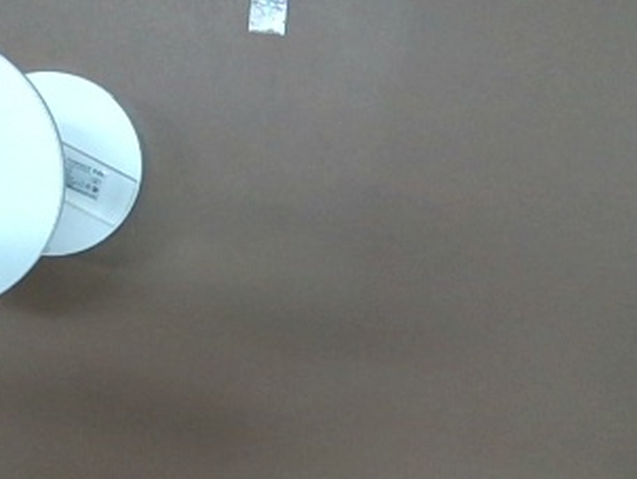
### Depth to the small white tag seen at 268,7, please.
54.5 centimeters

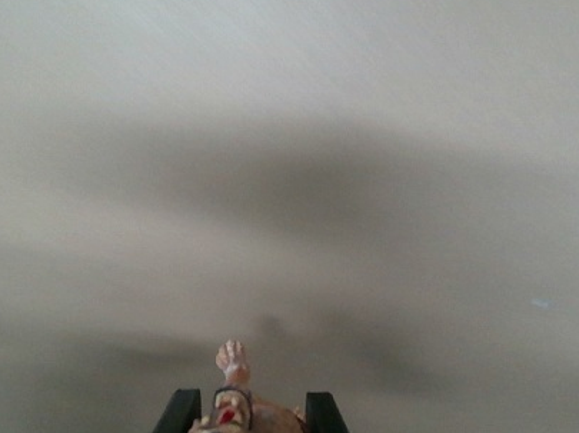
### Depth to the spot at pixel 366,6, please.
19.4 centimeters

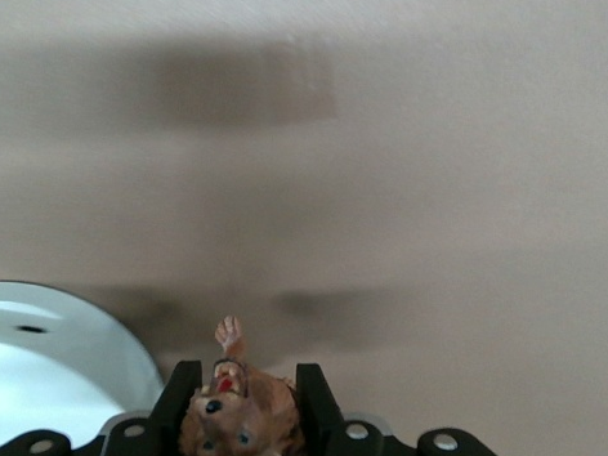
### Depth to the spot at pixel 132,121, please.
16.7 centimeters

